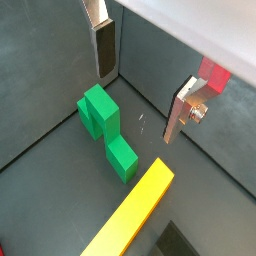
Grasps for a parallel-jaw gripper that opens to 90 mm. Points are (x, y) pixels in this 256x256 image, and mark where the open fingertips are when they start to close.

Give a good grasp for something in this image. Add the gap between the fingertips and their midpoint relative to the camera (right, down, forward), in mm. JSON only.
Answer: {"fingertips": [[86, 134], [122, 106]], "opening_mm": 78, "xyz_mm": [-35, -13, 282]}

